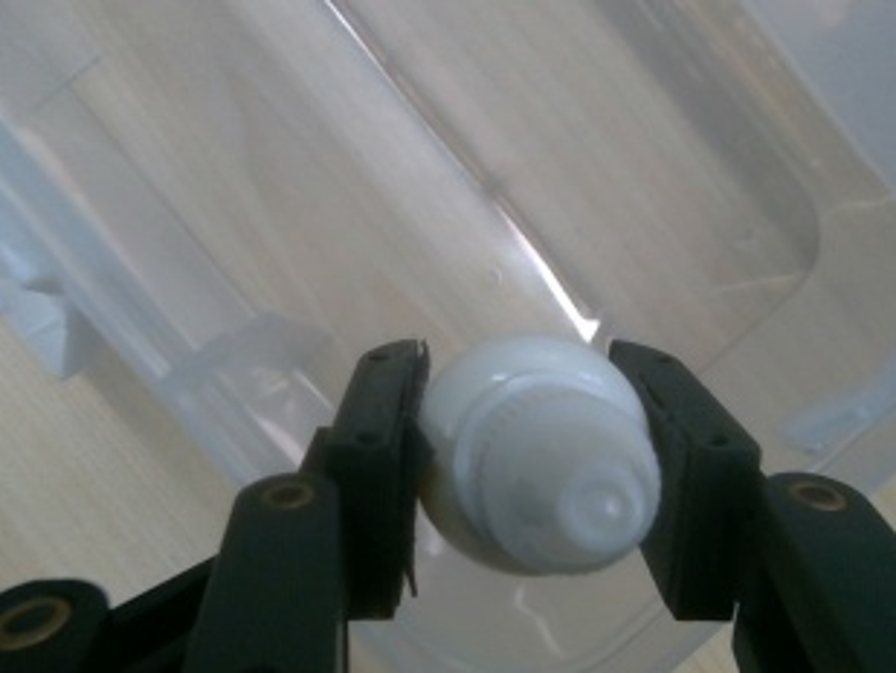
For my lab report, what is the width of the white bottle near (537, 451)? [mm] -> Looks like 28 mm.
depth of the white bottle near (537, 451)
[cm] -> That's 7.4 cm.
